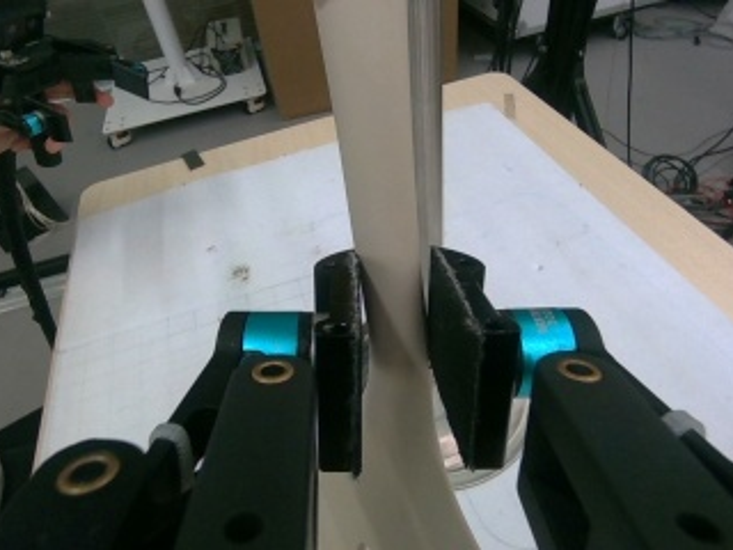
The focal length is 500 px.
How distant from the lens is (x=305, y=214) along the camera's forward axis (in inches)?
20.01

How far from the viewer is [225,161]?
62.0cm

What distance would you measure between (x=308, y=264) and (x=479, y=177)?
0.202 m

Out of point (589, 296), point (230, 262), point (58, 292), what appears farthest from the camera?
point (58, 292)

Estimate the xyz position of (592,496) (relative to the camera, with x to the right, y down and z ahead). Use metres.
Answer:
(0.024, 0.023, 0.053)

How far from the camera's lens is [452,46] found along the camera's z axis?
198.1 centimetres

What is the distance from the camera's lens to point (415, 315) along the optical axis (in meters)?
0.109

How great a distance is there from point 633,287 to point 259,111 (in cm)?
191.5

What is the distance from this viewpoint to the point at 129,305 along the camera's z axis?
446mm

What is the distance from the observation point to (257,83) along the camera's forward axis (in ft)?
6.756

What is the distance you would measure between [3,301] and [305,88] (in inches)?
51.04

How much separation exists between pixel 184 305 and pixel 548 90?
1214 mm

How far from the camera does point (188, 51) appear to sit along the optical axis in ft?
7.642

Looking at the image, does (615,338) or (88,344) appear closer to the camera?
(615,338)

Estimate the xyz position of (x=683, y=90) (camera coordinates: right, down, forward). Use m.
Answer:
(1.104, -0.644, 1.775)

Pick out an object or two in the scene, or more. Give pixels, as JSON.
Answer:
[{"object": "handle", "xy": [374, 173]}]

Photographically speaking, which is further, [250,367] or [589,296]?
[589,296]

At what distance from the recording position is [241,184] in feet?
1.841
